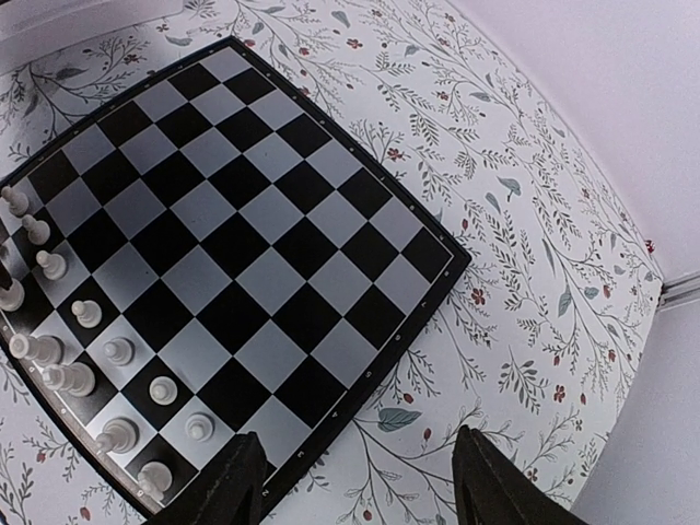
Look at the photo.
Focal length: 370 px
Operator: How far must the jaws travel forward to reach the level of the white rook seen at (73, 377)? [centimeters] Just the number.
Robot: 4.4
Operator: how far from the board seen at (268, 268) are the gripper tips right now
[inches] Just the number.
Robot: 5.8
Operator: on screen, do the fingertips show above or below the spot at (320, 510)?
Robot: Above.
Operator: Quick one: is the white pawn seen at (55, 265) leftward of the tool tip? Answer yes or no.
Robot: Yes.
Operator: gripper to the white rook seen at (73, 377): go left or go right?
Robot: left
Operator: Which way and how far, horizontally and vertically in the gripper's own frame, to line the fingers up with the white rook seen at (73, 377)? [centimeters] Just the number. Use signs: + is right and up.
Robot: [-14.1, -2.8]
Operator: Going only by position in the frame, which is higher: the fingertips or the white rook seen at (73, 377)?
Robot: The white rook seen at (73, 377).
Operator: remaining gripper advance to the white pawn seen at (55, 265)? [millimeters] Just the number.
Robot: 91
